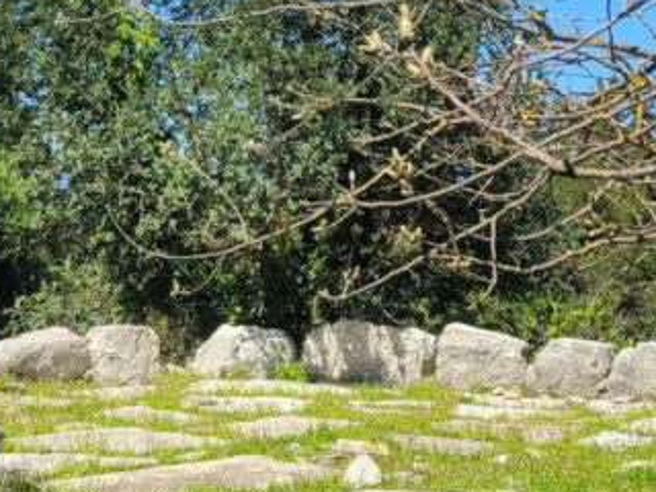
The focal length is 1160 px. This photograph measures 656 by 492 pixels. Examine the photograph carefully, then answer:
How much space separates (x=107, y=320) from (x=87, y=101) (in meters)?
3.52

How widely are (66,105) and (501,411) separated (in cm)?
834

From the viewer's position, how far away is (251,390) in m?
14.0

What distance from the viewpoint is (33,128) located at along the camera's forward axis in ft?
59.1

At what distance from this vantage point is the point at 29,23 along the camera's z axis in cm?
2163

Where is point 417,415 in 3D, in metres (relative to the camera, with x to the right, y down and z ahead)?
(0.86, 1.72, 12.09)

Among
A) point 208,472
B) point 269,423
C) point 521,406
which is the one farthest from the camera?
point 521,406

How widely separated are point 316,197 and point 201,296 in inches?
115

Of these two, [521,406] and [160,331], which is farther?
[160,331]

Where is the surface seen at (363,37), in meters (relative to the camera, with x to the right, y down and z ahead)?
(0.07, -0.48, 2.71)

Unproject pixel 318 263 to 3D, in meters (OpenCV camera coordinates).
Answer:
(-0.18, 0.25, 16.90)

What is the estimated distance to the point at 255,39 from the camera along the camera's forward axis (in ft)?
53.6

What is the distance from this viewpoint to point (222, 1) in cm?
1552

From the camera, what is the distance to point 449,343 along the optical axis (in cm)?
1681

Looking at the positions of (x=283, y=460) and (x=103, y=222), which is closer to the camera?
(x=283, y=460)

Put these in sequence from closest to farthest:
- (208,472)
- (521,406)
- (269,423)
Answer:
(208,472) → (269,423) → (521,406)

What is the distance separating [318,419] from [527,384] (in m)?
5.56

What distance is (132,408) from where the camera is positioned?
12.3 meters

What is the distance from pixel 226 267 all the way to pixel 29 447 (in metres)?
7.46

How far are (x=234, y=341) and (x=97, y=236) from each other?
2649 millimetres

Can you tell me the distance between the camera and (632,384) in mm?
15750

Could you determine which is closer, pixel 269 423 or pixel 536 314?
pixel 269 423

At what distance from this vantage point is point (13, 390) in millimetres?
14258
